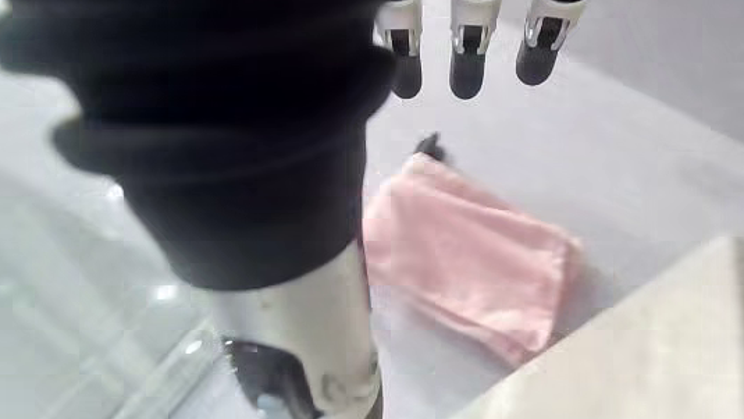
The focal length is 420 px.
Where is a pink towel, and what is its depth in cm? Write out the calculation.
Position in the image: (492, 277)
Edges: (370, 204), (557, 308)
Size in pixels = sqrt((557 - 370)^2 + (308 - 204)^2) = 214 px
Actual size: about 35.0 cm
Depth = focal length * actual size / size in pixels = 420 * 35.0 / 214 = 68.7 cm
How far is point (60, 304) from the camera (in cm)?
55.7
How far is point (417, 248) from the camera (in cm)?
66.9
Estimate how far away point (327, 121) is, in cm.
6.1
